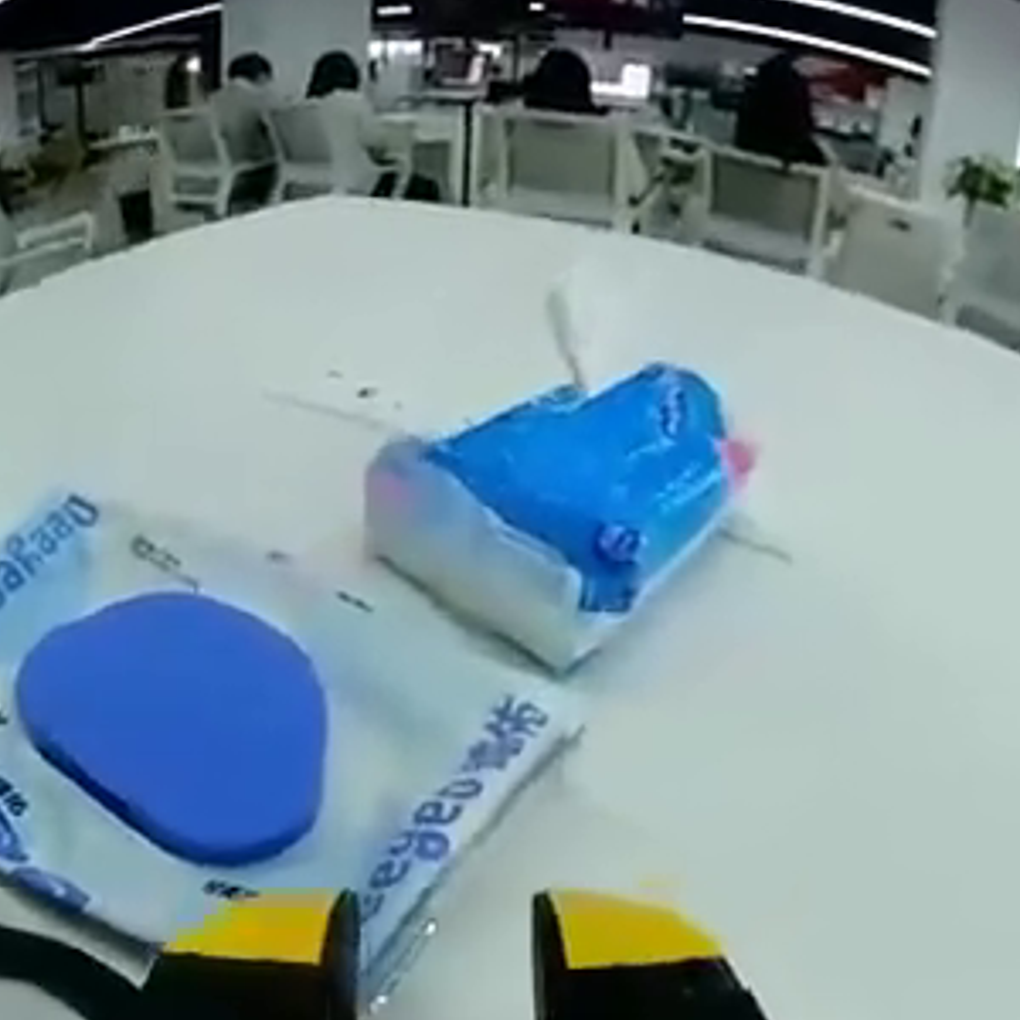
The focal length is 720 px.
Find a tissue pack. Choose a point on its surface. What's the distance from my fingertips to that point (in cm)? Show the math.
Where the fingertips would meet: pixel (488, 875), depth: about 12.8 cm
Tissue pack: pixel (545, 518), depth: about 22.4 cm
Forward = object depth - fingertip depth = 22.4 - 12.8 = 9.6 cm
Right of the fingertips: about 2.5 cm
Down from the fingertips: about -7.5 cm
Straight-line distance = sqrt(forward^2 + right^2 + down^2) = sqrt(9.6^2 + 2.5^2 + (-7.5)^2) = 12.4 cm
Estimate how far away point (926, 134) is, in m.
3.447
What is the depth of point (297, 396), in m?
0.398
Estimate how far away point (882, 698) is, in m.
0.221
